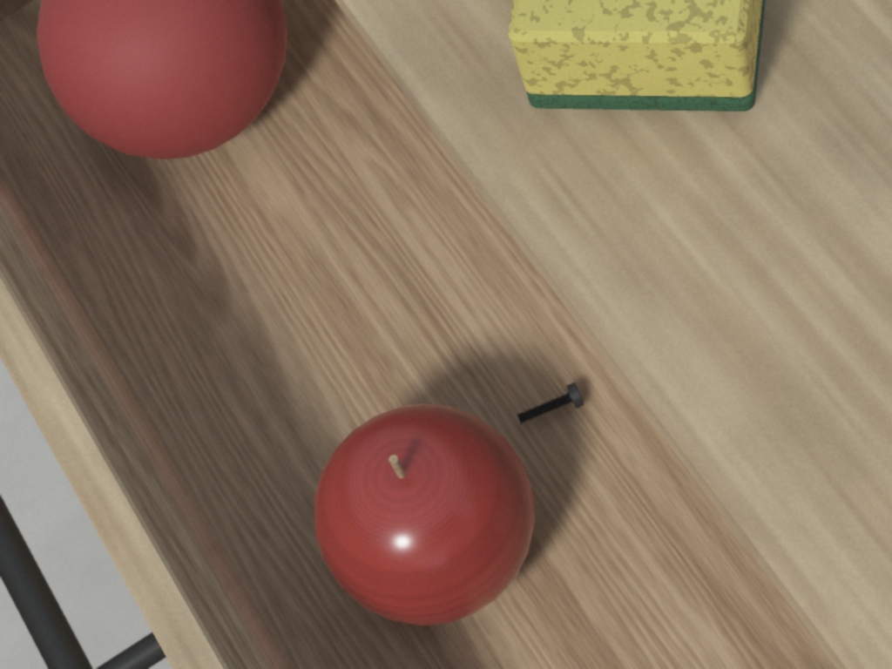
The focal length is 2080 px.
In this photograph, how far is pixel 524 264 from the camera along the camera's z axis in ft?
2.150

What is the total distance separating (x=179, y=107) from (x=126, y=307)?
2.81 inches

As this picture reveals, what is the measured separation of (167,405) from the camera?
2.162 feet

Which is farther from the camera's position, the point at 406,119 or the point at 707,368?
the point at 406,119

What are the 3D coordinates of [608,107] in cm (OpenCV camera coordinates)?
(4.3, -6.0, 55.3)

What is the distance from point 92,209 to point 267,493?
12.7 cm

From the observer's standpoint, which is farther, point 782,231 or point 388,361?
point 388,361

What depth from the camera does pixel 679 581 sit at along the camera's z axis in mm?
597

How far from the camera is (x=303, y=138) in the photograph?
695mm

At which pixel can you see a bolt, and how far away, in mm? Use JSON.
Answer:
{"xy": [554, 404], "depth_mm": 626}

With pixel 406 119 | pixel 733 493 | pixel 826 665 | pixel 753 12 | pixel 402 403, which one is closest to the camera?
pixel 733 493

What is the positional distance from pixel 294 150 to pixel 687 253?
202 mm

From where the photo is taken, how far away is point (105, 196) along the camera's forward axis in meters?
0.701

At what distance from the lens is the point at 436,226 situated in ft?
2.193

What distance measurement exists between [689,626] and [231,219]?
208 mm

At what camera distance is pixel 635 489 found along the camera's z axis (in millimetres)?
613

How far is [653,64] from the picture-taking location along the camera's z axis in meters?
0.531

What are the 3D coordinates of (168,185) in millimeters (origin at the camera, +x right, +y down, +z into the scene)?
(-93, -50, 698)
